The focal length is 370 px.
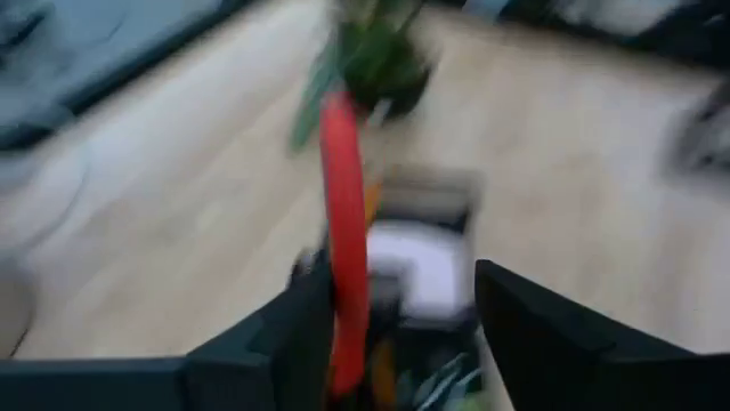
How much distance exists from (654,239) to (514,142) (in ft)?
0.455

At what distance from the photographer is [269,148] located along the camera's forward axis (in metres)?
0.347

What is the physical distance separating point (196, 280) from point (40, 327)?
10.1 cm

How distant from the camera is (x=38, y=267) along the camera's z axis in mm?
270

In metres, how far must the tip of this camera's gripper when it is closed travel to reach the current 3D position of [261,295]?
0.177

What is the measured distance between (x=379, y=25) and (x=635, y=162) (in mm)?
265

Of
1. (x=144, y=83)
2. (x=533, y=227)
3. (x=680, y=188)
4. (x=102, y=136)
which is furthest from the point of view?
(x=144, y=83)

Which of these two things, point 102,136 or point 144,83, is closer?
point 102,136

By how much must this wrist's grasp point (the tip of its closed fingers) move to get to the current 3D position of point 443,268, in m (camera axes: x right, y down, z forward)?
(0.044, 0.024, 0.156)

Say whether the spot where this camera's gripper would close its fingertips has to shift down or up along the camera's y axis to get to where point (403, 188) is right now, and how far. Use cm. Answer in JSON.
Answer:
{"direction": "up", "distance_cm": 3.6}

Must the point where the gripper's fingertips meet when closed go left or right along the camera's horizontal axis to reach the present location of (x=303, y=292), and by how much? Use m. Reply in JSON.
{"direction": "left", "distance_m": 0.025}

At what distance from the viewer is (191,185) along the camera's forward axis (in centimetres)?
31.8

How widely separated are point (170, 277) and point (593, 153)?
1.244ft

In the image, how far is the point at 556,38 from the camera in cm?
46.8

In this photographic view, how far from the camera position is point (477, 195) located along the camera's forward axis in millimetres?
314

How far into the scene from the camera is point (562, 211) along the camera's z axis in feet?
0.999

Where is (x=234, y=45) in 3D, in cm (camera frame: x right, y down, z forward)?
(-16.5, -20.2, 45.4)

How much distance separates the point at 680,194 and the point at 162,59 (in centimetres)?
54.8

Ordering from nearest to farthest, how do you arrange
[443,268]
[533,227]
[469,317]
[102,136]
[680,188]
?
[469,317], [443,268], [533,227], [680,188], [102,136]

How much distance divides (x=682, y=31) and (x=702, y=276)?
0.325 metres

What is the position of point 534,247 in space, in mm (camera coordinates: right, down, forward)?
(129, 29, 284)

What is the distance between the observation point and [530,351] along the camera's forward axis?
2.97 inches

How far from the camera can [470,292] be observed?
25.6 centimetres

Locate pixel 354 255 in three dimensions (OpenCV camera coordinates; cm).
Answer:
(-0.4, 1.2, 9.6)

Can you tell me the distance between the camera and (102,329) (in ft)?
0.798

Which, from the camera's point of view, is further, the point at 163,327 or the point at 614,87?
the point at 614,87

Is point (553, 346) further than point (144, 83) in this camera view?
No
